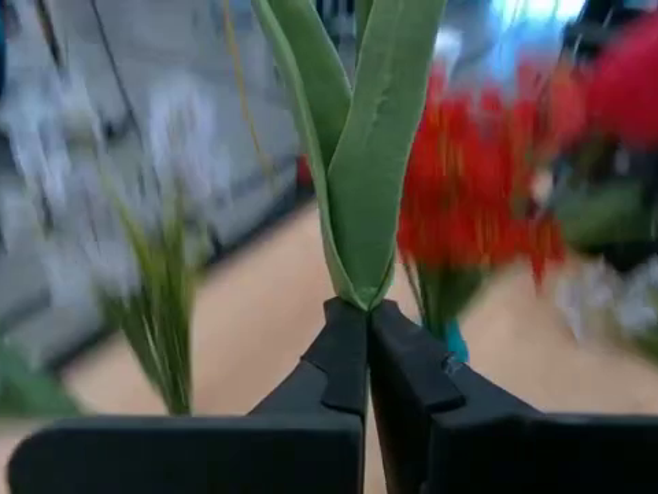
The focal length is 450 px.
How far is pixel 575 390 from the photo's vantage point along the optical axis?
43.0 cm

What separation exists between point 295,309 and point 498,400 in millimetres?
445

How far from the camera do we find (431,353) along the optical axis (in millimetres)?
76

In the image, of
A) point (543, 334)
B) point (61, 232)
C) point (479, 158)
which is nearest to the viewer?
point (479, 158)

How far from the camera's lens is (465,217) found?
0.200 m

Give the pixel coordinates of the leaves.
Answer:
(358, 153)

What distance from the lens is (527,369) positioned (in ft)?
1.466

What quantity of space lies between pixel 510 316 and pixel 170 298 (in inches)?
15.16

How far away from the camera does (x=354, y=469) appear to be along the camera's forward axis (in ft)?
0.116

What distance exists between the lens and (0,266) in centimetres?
189.4

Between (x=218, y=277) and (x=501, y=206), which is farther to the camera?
(x=218, y=277)

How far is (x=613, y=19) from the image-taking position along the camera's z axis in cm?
95.4

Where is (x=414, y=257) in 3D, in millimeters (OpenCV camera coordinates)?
(42, 5, 217)

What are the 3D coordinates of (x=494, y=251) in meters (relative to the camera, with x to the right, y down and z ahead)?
(0.075, 0.002, 0.202)

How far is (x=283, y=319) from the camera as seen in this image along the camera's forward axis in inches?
19.20

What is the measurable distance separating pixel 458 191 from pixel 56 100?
2937 mm

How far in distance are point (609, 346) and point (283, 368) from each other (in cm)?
34.5

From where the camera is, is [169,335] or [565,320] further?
[565,320]
